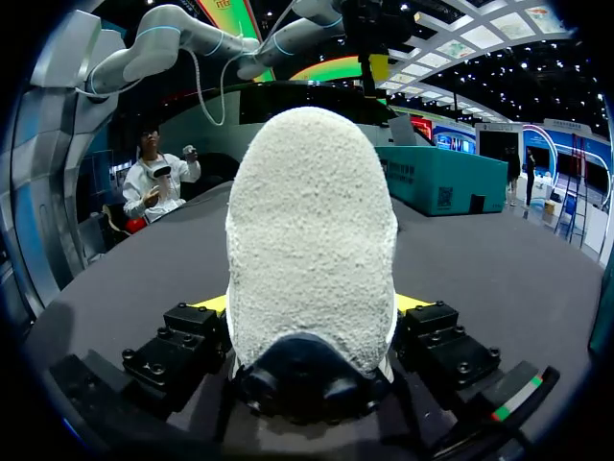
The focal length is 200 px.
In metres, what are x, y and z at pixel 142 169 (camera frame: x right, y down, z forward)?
(-1.115, -0.341, 0.967)

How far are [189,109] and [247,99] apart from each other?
2.875ft

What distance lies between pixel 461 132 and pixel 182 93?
7709 millimetres

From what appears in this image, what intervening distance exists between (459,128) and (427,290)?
295.70 inches

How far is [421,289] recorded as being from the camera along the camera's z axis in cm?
16.8

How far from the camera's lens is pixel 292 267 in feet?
0.200

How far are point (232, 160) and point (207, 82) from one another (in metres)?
1.879

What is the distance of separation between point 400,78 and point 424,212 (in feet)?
23.119

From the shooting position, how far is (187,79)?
2329 mm

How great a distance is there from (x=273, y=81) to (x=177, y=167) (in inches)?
67.39

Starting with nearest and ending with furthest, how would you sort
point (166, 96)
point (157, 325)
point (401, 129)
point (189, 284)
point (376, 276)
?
point (376, 276)
point (157, 325)
point (189, 284)
point (401, 129)
point (166, 96)

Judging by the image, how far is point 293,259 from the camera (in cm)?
6.1

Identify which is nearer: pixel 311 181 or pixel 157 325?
pixel 311 181

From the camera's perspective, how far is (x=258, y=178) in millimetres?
66

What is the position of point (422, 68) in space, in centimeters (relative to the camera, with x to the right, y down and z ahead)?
(365.0, -499.9, 450.2)

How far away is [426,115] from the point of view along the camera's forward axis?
527.5cm

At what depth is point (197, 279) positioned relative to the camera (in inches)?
7.45

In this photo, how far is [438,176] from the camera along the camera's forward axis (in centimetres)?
33.7

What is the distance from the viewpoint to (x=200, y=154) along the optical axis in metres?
2.305

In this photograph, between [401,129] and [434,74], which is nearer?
[401,129]

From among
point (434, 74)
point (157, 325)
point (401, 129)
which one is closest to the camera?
point (157, 325)

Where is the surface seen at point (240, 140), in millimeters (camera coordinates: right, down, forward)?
(-892, -1012, 2311)
